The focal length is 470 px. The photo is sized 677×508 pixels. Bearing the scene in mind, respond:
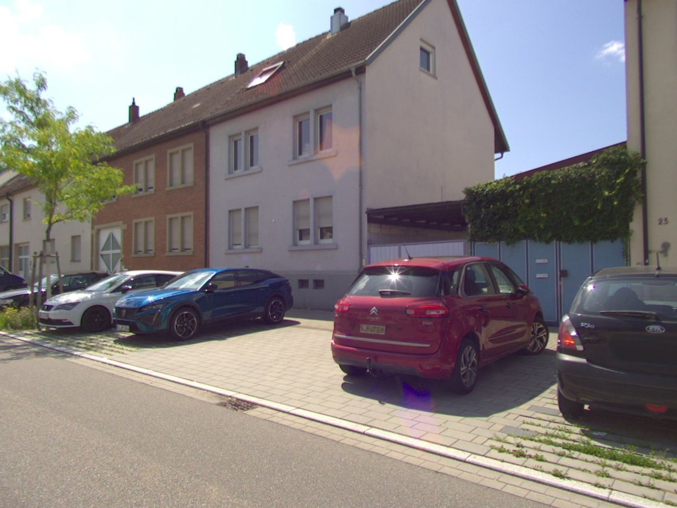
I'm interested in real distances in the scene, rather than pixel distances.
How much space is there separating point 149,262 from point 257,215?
757 cm

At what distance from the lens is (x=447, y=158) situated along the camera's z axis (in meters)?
17.9

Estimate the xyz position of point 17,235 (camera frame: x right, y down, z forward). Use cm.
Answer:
(-2336, -127, 3347)

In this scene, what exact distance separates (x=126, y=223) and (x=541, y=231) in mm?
19907

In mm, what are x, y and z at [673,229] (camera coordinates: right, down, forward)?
(6624, -464, 9578)

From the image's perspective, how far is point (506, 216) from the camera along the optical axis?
11735 millimetres

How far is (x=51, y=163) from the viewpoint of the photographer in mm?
11055

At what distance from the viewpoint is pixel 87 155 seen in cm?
1231

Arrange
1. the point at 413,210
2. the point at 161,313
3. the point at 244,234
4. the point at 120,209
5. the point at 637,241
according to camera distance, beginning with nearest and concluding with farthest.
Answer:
the point at 161,313
the point at 637,241
the point at 413,210
the point at 244,234
the point at 120,209

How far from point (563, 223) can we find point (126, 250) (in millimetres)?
20232

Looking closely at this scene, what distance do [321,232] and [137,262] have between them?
1156 centimetres

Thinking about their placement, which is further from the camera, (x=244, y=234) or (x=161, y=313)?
(x=244, y=234)

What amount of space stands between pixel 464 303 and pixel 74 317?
932 cm

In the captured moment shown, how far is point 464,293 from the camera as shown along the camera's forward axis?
227 inches

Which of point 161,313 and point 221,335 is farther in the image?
point 221,335

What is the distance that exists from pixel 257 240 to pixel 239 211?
157 cm

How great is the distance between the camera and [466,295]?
19.1ft

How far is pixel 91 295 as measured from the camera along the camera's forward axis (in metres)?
11.2

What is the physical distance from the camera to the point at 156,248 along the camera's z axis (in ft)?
71.1

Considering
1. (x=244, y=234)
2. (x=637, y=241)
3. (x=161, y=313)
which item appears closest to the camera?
(x=161, y=313)

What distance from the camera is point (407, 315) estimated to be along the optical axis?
5345 mm

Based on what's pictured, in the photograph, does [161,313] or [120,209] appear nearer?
[161,313]

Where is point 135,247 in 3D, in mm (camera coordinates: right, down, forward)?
(-10122, -303, 23133)
